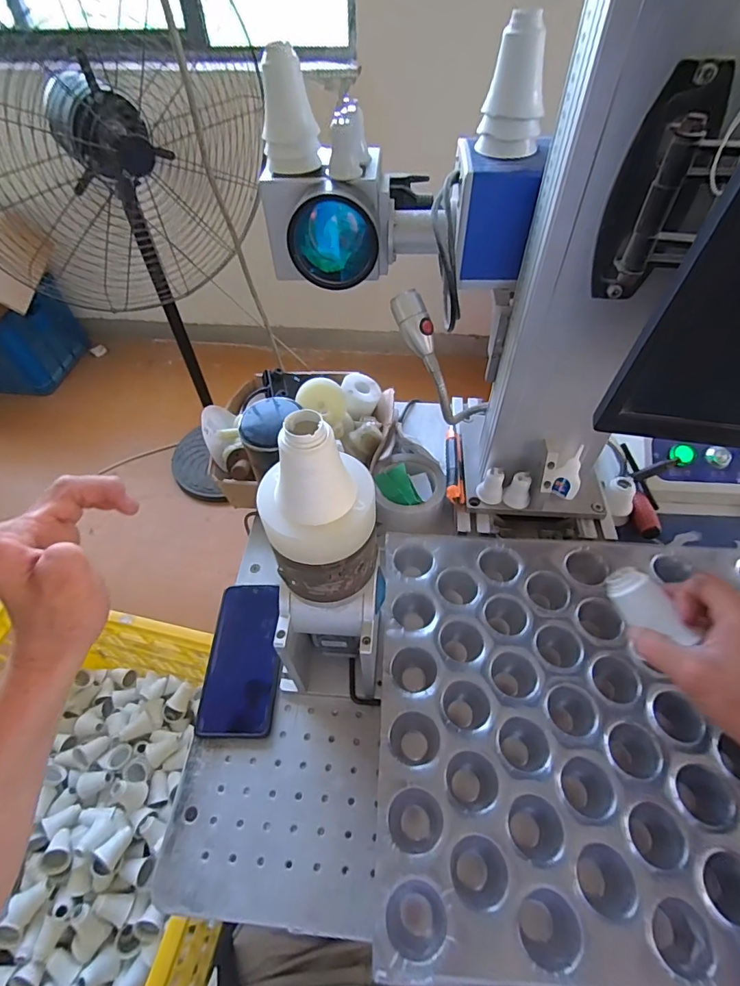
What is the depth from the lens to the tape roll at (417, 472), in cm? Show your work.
Edges: (409, 453), (409, 533)
True size across the line of sight ~ 10.4 cm
Apparent size = 533 - 453 = 80 px
Focal length ~ 460 px
Distance = focal length * true size / apparent size = 460 * 10.4 / 80 = 59.8 cm
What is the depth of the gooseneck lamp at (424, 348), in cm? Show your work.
Edges: (395, 297), (470, 419)
True size across the line of sight ~ 14.3 cm
Apparent size = sqrt((470 - 395)**2 + (419 - 297)**2) = 143 px
Distance = focal length * true size / apparent size = 460 * 14.3 / 143 = 46.0 cm
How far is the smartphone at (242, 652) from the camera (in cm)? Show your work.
Edges: (257, 585), (231, 739)
True size across the line of sight ~ 17.0 cm
Apparent size = sqrt((257 - 231)**2 + (739 - 585)**2) = 156 px
Distance = focal length * true size / apparent size = 460 * 17.0 / 156 = 50.1 cm
